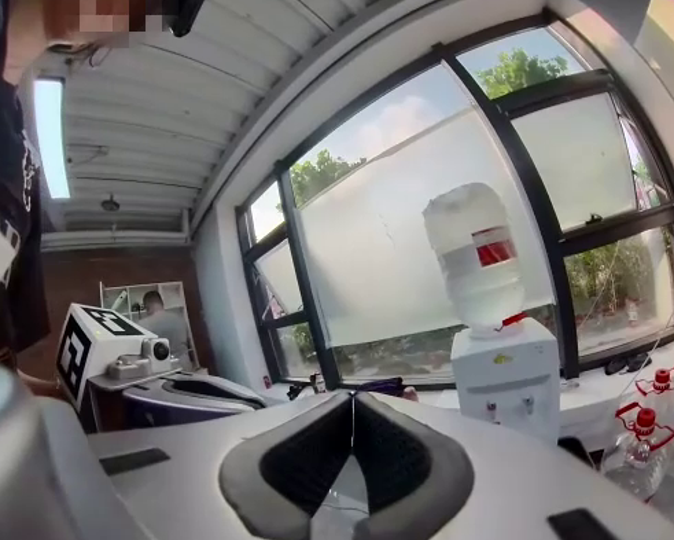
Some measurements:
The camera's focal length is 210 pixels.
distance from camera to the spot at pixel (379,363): 143 centimetres
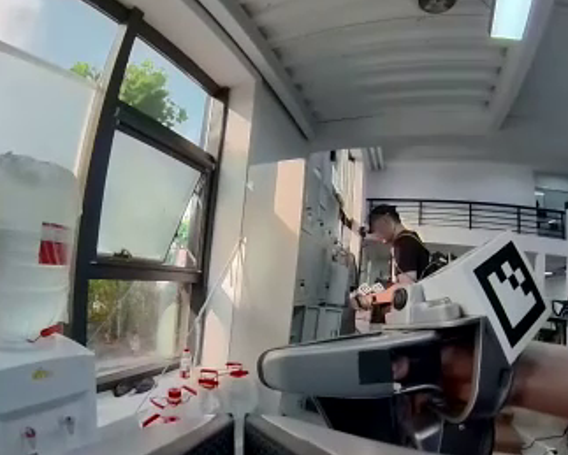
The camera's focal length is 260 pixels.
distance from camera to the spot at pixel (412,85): 232 centimetres
